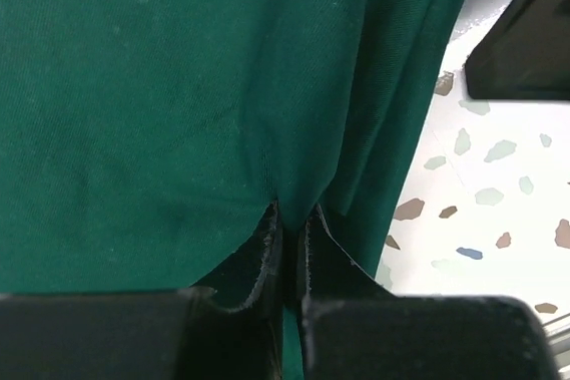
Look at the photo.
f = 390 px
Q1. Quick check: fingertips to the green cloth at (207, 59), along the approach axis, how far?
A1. Approx. 0.057 metres.

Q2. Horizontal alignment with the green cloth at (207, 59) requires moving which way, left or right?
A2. Confirmed: left.

